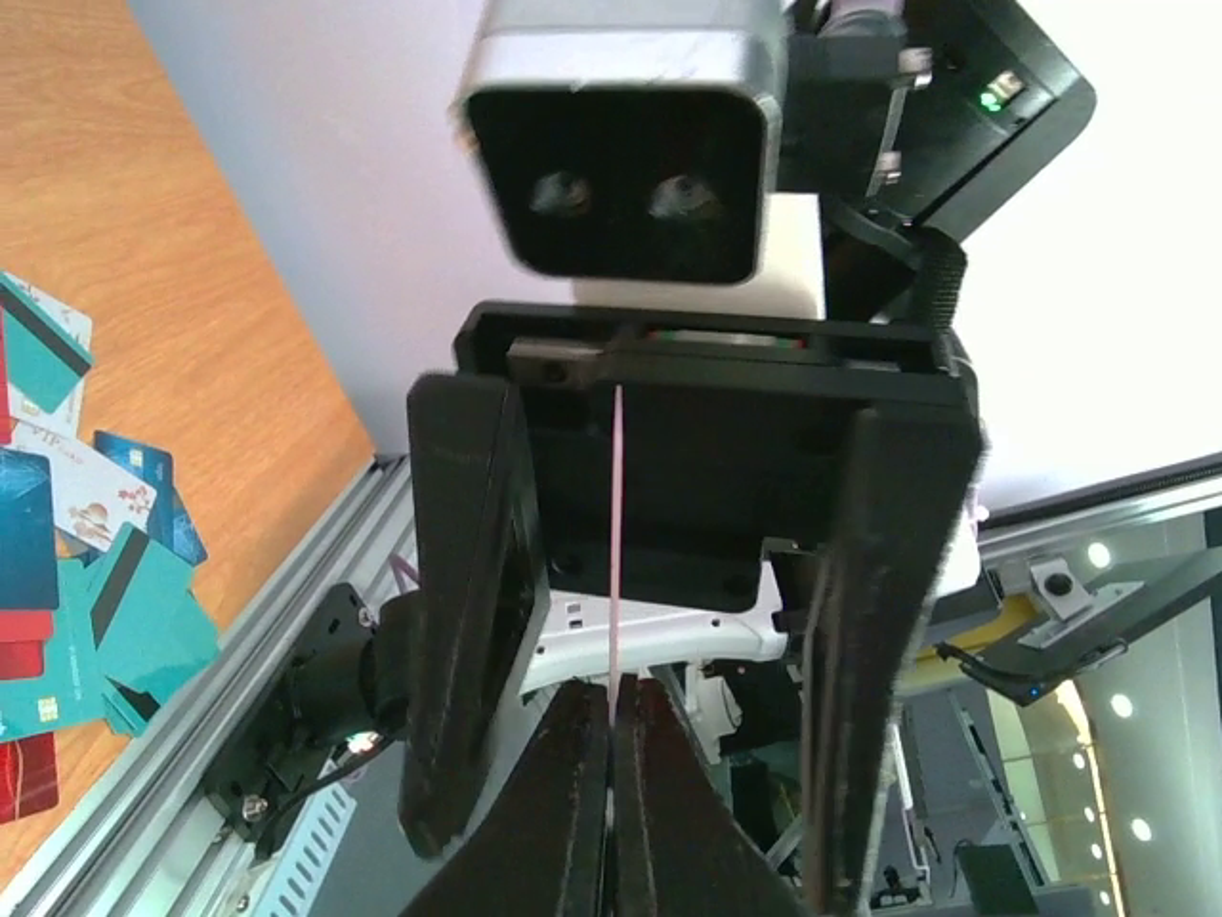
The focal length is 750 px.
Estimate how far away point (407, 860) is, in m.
0.578
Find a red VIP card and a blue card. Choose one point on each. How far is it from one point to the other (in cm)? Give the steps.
Red VIP card: at (35, 801), depth ≈ 34.6 cm
Blue card: at (31, 572), depth ≈ 37.1 cm
Offset in the image plane ≈ 10.5 cm
Depth offset = 37.1 - 34.6 = 2.5 cm
Distance = sqrt(offset in the image plane^2 + depth offset^2) = sqrt(10.5^2 + 2.5^2) = 10.8 cm
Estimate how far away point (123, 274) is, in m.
0.489
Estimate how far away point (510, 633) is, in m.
0.151
